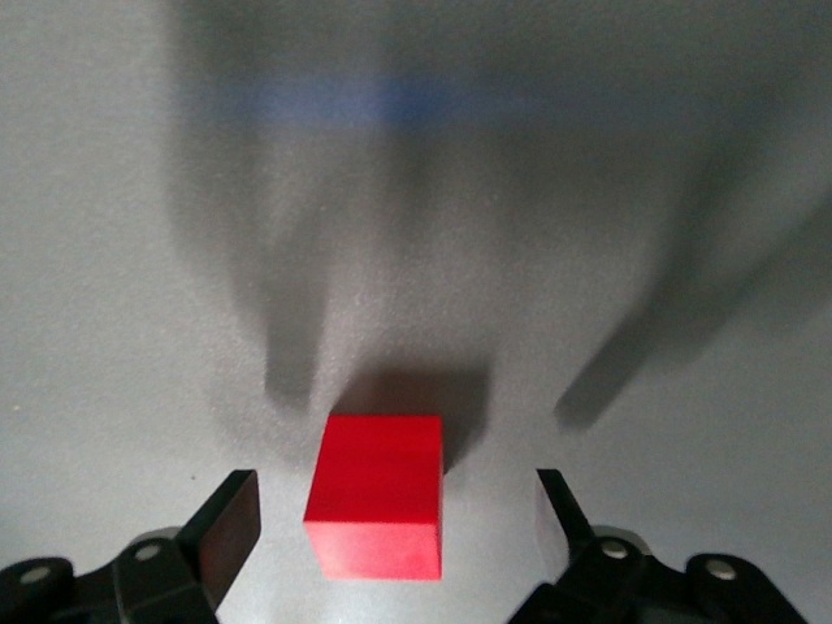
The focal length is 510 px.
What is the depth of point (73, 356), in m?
0.149
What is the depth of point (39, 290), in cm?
13.2
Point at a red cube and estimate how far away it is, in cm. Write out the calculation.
Pixel: (378, 497)
Opposite edges: (371, 579), (374, 415)
Size in pixels = √((374 - 371)² + (579 - 415)²) = 164 px
True size ≈ 4.7 cm
Distance = focal length · true size / size in pixels = 510 · 4.7 / 164 = 14.6 cm
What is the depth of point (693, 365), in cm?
13.5
